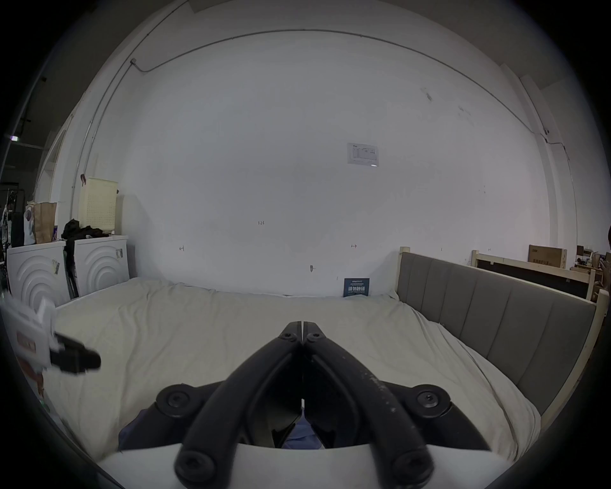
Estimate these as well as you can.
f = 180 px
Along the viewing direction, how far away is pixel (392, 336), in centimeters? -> The depth is 59.8 centimeters.
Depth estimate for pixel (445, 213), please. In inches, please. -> I'd estimate 44.6 inches.
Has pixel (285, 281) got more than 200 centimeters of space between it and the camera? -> No.
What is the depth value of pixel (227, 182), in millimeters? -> It's roughly 1132 millimeters from the lens.
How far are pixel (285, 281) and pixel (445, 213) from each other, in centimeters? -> Close to 132.1 centimeters.
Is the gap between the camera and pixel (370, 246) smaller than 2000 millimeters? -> Yes.
